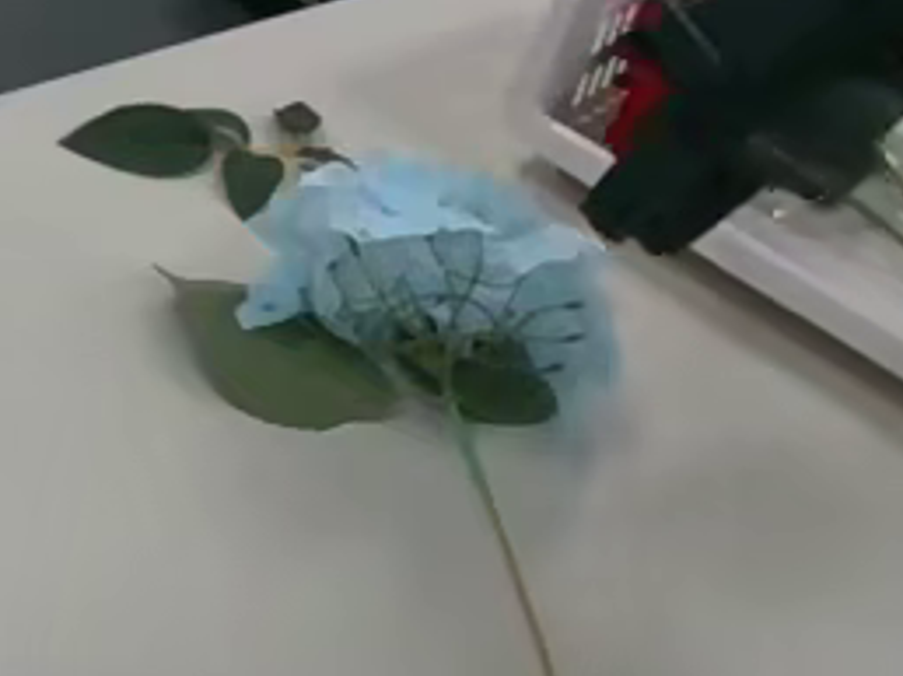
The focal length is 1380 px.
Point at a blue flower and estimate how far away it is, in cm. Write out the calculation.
Location: (386, 257)
Edges: (423, 348), (462, 174)
Size in the image = sqrt((462 - 423)**2 + (348 - 174)**2) = 178 px
Real size ~ 7.7 cm
Distance from the camera = focal length * real size / size in the image = 1380 * 7.7 / 178 = 59.7 cm
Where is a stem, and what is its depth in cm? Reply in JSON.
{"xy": [467, 436], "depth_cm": 59.6}
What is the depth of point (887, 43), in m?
0.467
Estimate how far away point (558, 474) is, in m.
0.609
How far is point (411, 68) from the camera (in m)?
0.892
